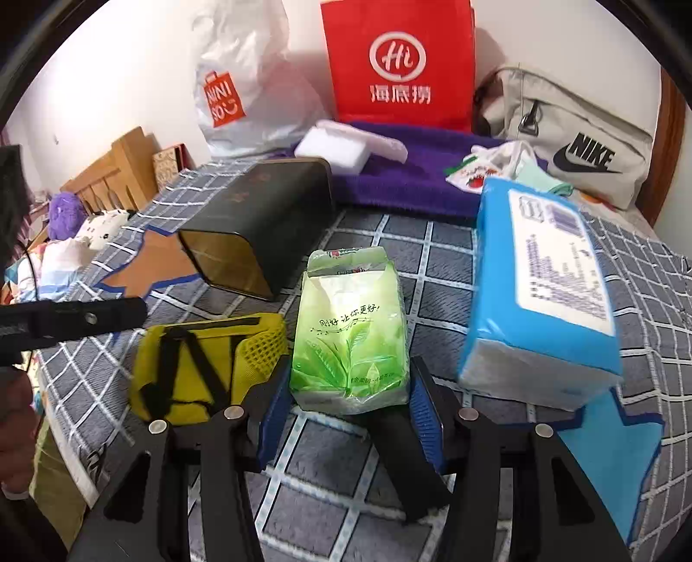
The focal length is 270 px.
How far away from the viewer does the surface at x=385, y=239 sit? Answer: 22.3 centimetres.
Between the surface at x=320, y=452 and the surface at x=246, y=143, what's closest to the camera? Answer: The surface at x=320, y=452.
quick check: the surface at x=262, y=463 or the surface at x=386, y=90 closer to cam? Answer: The surface at x=262, y=463.
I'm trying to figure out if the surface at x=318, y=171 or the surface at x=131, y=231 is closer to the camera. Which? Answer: The surface at x=318, y=171.
